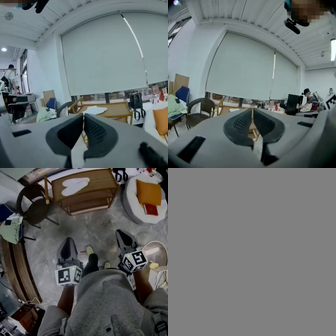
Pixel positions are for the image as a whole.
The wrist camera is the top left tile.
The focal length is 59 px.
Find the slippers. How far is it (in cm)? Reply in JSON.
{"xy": [95, 110], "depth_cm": 70.5}
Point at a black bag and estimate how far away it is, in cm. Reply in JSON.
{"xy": [135, 101], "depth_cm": 83.4}
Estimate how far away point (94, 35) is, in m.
1.095
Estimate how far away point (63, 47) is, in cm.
147.9
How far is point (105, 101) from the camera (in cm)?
147.0
